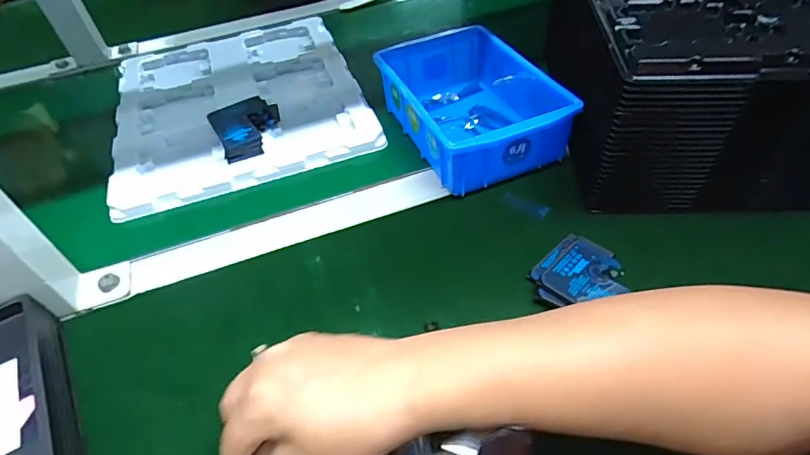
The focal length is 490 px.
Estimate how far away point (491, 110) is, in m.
0.46
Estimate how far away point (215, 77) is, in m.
0.58
